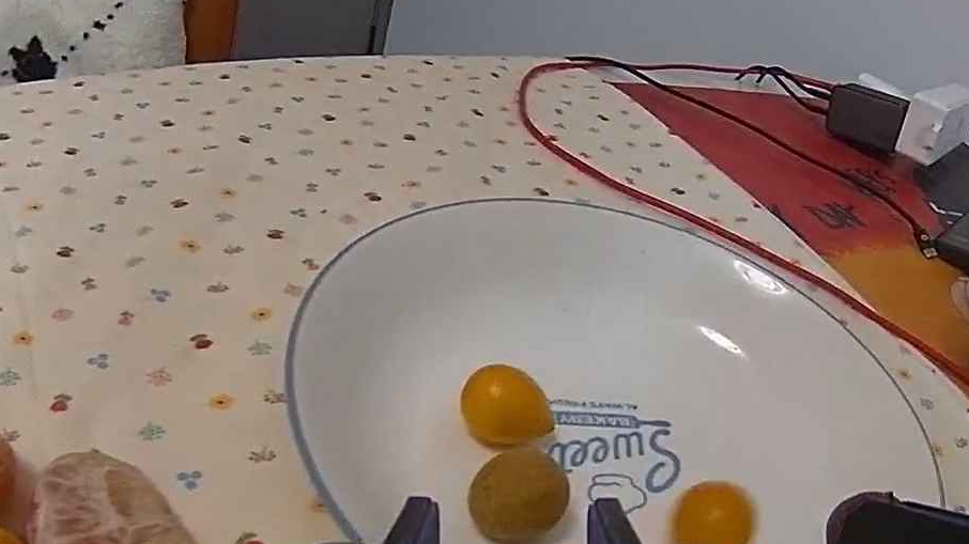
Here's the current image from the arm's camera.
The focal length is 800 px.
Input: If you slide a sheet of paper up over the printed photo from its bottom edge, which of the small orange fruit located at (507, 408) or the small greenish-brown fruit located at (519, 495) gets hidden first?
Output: the small greenish-brown fruit
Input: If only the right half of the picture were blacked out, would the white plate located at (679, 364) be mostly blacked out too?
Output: yes
